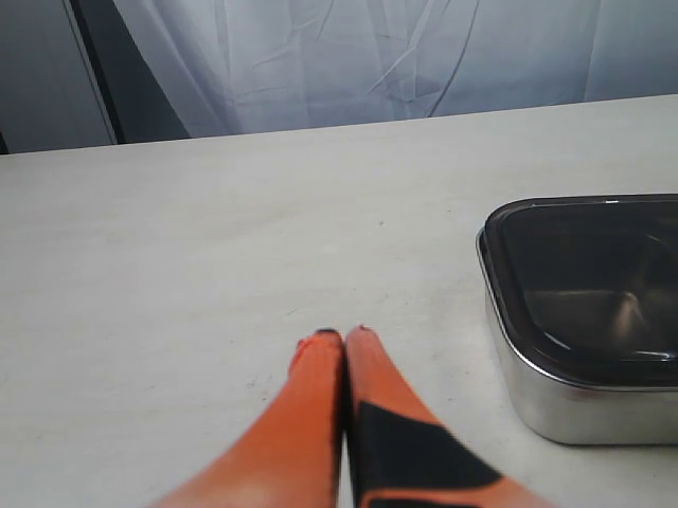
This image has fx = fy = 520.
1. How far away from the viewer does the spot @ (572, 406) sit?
276 millimeters
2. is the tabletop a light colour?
yes, it's whitish
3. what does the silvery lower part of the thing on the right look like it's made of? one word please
metal
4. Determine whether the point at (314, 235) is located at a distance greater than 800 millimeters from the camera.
no
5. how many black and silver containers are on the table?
there's one, over on the right.
